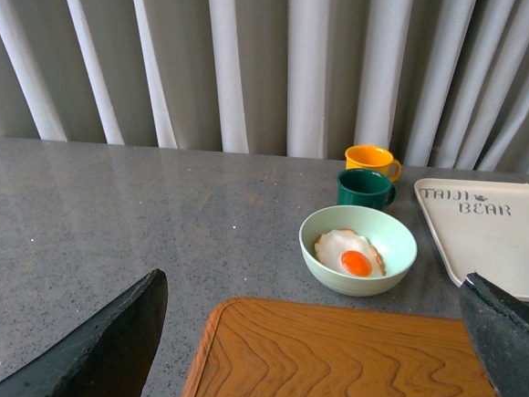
the wooden board seen at x=274, y=360 axial distance ahead of gripper = 0.13 m.
gripper line to the wooden board seen at x=274, y=360, vertical (wrist cam) = Down by 0.21 m.
lateral move to align with the wooden board seen at x=274, y=360 = Left by 0.01 m.
